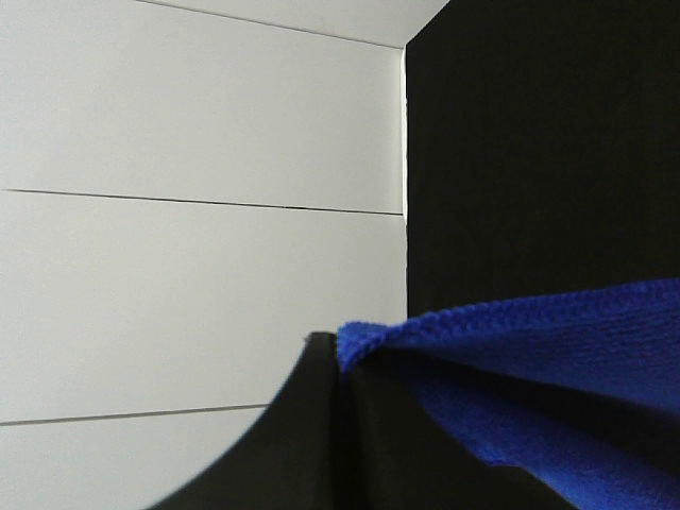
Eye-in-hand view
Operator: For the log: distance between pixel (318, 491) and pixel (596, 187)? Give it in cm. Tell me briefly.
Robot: The distance is about 70.9 cm.
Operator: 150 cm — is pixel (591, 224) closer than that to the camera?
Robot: yep
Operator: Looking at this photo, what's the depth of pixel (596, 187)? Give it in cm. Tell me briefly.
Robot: It's 68.0 cm away.
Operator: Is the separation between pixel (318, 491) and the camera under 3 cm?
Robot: nope
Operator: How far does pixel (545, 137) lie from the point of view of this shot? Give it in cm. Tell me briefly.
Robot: 77.2 cm, roughly.
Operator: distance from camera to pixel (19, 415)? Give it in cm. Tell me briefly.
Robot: 88.1 cm.
